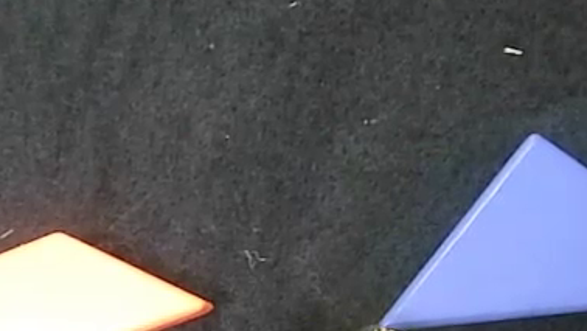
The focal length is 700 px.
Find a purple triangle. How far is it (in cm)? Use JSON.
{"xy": [562, 254], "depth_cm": 13.1}
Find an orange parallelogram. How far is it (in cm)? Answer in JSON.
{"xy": [27, 306], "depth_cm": 15.4}
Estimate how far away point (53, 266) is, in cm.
15.5
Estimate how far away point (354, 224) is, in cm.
14.9
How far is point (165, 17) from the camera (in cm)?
16.0
